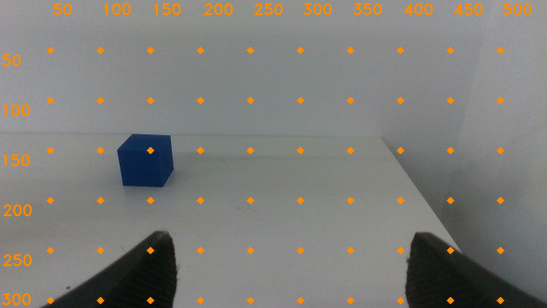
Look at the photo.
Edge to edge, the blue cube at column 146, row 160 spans 7.0 cm.
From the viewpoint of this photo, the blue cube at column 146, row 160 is 48.1 cm away.
